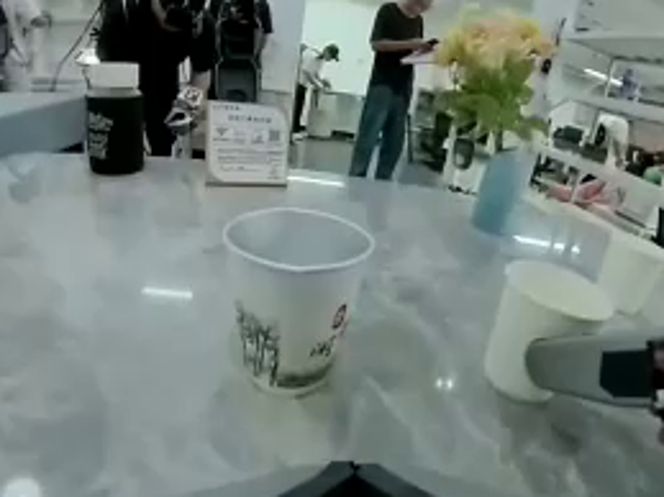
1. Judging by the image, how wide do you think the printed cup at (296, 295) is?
It measures about 0.061 m.
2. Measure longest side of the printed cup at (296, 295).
I'd say 0.099 m.
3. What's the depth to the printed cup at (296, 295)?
The camera is 0.171 m from the printed cup at (296, 295).
